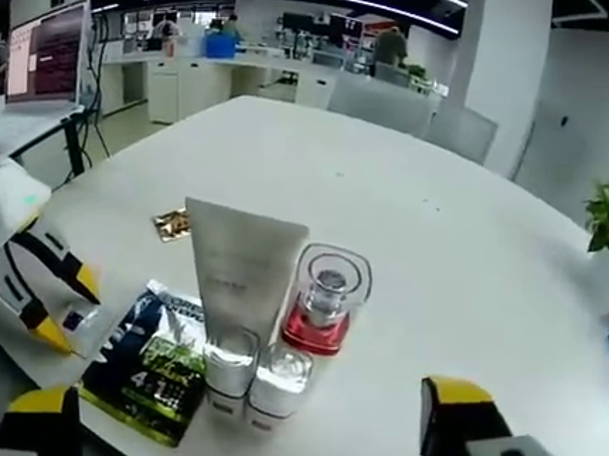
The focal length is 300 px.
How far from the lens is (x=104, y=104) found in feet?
8.84

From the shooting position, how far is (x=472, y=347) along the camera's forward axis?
31.9cm

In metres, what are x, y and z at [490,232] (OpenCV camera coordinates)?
(0.424, 0.001, 0.579)

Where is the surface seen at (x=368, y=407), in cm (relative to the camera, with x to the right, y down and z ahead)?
(6.8, 16.5, 24.1)

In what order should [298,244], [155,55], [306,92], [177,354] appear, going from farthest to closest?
[155,55] > [306,92] > [177,354] > [298,244]

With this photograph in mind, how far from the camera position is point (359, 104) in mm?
1188

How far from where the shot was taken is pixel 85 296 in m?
0.25

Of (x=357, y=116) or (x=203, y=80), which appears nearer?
(x=357, y=116)

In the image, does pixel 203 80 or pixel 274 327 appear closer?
pixel 274 327

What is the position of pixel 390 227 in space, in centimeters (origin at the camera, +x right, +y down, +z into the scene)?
(14.7, -0.3, 49.8)

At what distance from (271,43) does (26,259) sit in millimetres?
5542

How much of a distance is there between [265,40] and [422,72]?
9.172 feet

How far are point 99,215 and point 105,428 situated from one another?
32.9 centimetres

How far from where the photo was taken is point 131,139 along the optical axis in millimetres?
2353

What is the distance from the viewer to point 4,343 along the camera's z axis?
0.18m

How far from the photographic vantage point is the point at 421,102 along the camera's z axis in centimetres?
109.7

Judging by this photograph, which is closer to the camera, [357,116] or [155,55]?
[357,116]

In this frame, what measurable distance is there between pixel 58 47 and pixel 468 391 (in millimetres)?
739

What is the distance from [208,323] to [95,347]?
0.548ft

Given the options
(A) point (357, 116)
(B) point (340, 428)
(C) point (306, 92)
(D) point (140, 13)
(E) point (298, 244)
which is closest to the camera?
(E) point (298, 244)

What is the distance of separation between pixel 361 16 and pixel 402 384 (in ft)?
18.10

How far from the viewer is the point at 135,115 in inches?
115.91

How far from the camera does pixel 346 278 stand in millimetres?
149
